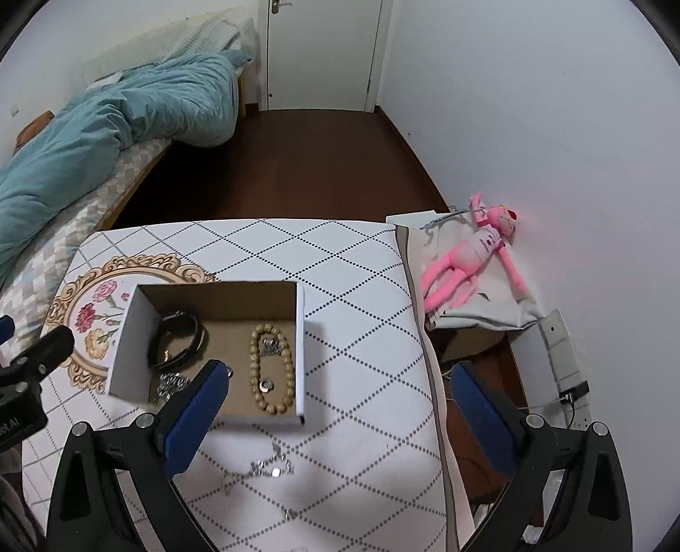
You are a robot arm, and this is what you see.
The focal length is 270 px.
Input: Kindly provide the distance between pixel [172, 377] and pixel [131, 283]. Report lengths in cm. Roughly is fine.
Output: 17 cm
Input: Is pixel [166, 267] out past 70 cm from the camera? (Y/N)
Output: N
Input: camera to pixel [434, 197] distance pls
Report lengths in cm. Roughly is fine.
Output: 117 cm
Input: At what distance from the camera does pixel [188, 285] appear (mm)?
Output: 230 mm
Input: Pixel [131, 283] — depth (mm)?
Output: 298 mm
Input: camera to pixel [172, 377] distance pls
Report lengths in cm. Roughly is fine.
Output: 23 cm
